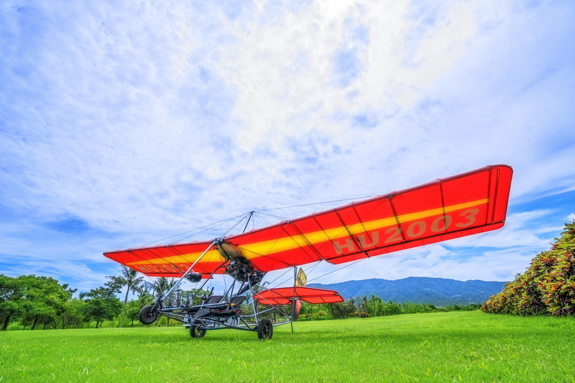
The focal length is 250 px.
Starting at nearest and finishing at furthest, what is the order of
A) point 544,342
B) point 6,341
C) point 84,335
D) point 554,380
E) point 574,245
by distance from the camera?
point 554,380
point 544,342
point 574,245
point 6,341
point 84,335

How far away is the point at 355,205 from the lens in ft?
20.1

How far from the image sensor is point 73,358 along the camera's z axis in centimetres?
427

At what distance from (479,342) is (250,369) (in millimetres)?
4285

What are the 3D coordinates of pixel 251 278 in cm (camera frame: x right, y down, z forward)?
(-128, 311, 896)

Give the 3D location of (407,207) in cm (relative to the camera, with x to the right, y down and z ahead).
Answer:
(296, 39, 620)

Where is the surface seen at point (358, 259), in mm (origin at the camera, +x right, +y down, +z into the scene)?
(2407, 2309, 8562)

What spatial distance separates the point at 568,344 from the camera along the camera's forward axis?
12.4 ft

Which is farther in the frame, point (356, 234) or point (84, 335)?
point (84, 335)

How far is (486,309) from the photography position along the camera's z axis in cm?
1892

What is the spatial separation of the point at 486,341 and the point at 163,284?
1961 inches

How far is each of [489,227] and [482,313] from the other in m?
16.3

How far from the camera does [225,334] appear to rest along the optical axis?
10.7 metres

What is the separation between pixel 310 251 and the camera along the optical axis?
852 cm

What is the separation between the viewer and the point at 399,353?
414 cm

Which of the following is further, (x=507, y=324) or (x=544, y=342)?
(x=507, y=324)

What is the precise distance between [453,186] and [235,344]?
241 inches

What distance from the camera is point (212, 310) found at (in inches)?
282

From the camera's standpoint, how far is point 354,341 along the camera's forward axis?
5.90 m

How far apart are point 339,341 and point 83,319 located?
49399 mm

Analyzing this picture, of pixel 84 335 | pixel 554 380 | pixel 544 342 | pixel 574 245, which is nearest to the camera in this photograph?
pixel 554 380

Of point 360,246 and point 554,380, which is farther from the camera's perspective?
point 360,246

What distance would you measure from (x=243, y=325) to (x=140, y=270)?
288 inches
